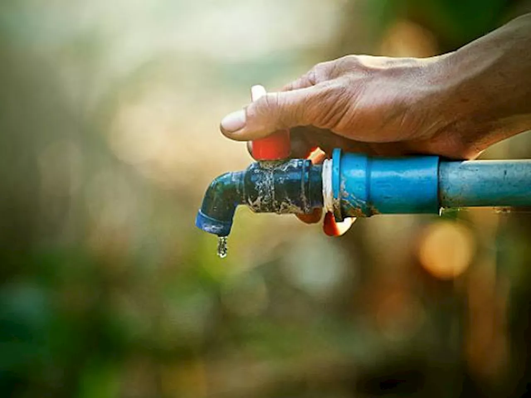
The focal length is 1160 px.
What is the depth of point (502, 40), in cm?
55.1
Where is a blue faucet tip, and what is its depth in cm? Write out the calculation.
Location: (212, 225)
Edge pixels: (195, 219), (230, 231)
Apparent span = √((230 - 195)² + (231 - 219)²) = 37 px
Real span ≈ 1.9 cm
Distance = focal length × real span / apparent span = 1160 × 1.9 / 37 = 59.6 cm
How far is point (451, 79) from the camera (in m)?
0.57
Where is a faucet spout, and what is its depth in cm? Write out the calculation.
Location: (261, 193)
Edge pixels: (197, 212), (320, 176)
Apparent span = √((320 - 197)² + (212 - 176)²) = 128 px
Real span ≈ 6.3 cm
Distance = focal length × real span / apparent span = 1160 × 6.3 / 128 = 57.1 cm
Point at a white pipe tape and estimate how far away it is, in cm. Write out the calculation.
Location: (327, 186)
Edge pixels: (327, 158), (328, 211)
Apparent span = √((328 - 327)² + (211 - 158)²) = 53 px
Real span ≈ 2.5 cm
Distance = focal length × real span / apparent span = 1160 × 2.5 / 53 = 54.7 cm
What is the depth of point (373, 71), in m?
0.60
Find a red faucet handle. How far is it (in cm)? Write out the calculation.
Location: (272, 141)
Edge pixels: (255, 85), (275, 159)
Apparent span = √((275 - 255)² + (159 - 85)²) = 77 px
Real span ≈ 4.0 cm
Distance = focal length × real span / apparent span = 1160 × 4.0 / 77 = 60.3 cm
